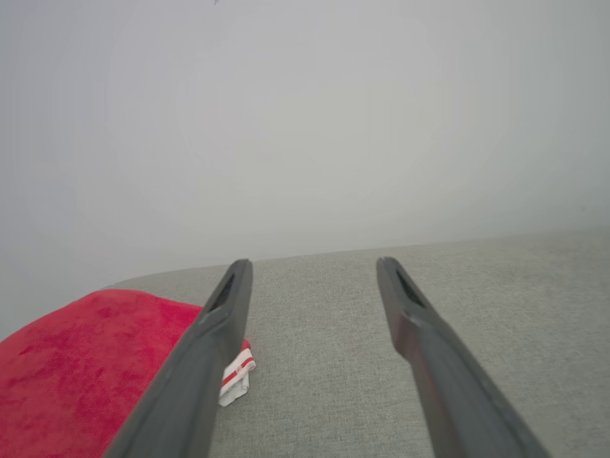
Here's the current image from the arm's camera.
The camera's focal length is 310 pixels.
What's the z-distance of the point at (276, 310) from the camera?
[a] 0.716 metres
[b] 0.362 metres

[b]

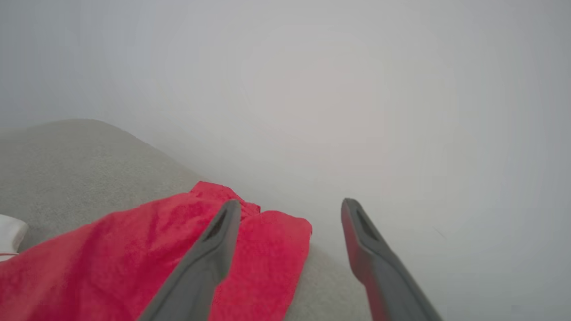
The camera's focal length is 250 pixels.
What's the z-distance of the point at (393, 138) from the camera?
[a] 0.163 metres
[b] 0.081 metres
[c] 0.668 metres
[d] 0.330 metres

[d]

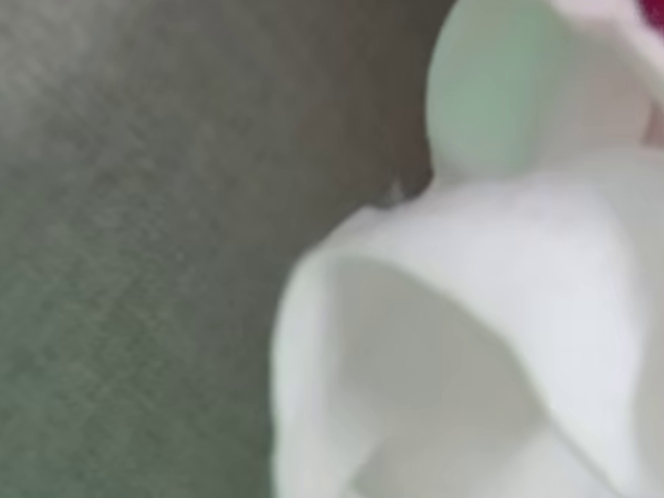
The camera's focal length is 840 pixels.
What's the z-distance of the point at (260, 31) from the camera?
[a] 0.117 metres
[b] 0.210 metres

[a]

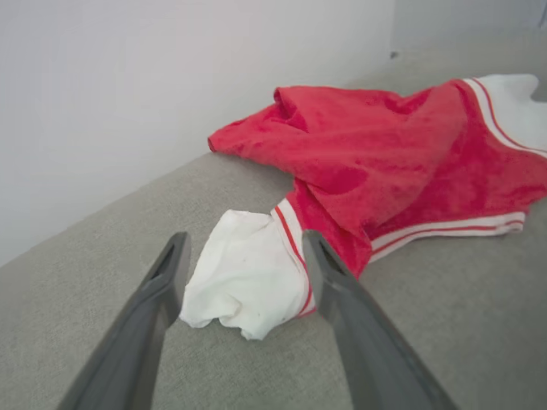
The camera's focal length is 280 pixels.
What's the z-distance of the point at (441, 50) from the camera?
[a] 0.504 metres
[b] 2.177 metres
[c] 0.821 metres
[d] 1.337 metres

[a]

